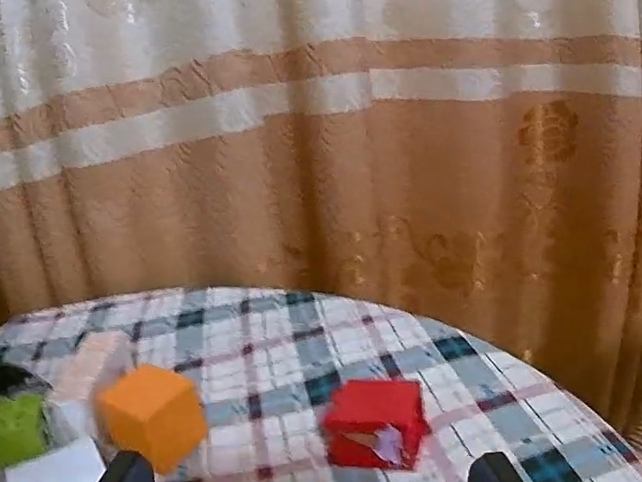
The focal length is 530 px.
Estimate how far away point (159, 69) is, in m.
0.402
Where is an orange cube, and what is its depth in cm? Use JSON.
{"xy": [152, 411], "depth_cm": 24.3}
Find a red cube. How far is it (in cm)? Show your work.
Location: (377, 427)
Edges: (374, 467), (378, 379)
Size in the image = sqrt((378 - 374)**2 + (467 - 379)**2) = 88 px
Physical size ~ 4.1 cm
Distance = focal length * physical size / size in the image = 530 * 4.1 / 88 = 24.7 cm
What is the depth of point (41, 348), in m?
0.374
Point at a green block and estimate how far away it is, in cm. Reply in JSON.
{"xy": [17, 435], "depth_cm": 23.9}
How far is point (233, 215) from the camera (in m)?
0.437
